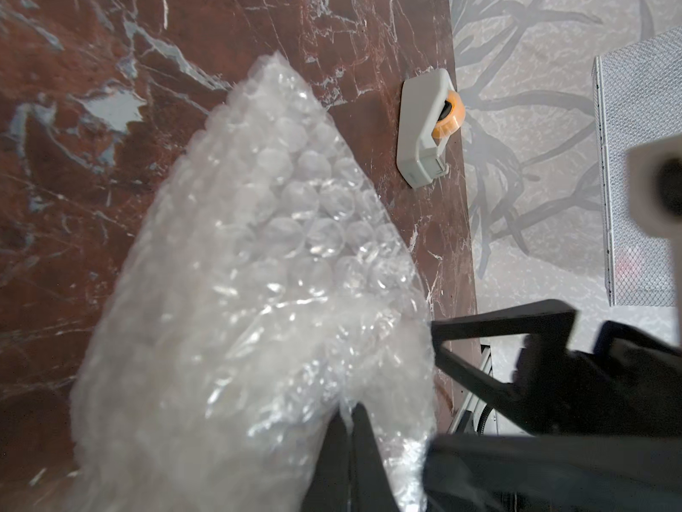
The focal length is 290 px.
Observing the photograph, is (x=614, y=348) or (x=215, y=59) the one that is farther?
(x=215, y=59)

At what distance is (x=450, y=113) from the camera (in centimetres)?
31.1

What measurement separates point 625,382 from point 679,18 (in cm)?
64.1

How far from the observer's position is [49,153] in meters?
0.100

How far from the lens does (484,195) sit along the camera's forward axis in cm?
61.3

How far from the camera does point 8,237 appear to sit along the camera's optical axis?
0.302 feet

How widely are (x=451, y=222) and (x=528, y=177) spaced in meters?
0.234

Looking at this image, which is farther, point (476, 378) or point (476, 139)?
point (476, 139)

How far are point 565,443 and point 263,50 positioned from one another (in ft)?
0.720

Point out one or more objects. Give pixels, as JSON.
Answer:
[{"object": "bubble wrap", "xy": [250, 266]}]

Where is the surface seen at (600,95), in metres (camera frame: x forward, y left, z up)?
(0.401, -0.374, 0.217)

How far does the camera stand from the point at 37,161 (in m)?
0.098

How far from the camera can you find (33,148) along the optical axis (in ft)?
0.319

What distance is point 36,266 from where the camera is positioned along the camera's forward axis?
0.096 meters

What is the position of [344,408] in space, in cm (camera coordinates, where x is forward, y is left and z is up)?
(8.6, -0.1, -4.3)

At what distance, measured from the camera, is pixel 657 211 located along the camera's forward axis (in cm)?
9.4

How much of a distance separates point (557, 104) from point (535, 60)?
0.296ft

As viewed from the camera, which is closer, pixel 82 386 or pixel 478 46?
pixel 82 386
